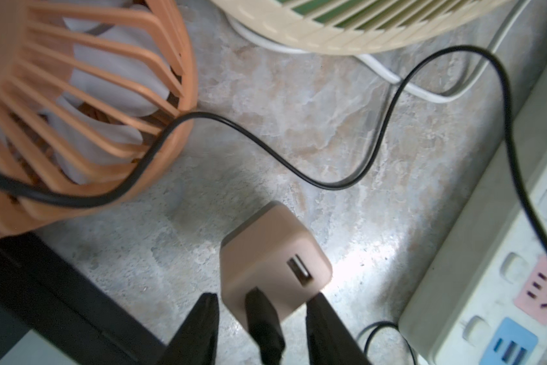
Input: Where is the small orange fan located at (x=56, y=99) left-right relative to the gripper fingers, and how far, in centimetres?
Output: left 7
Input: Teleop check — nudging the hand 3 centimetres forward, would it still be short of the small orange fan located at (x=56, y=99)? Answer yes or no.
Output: No.
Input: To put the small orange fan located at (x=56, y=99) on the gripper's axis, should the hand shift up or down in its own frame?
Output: up
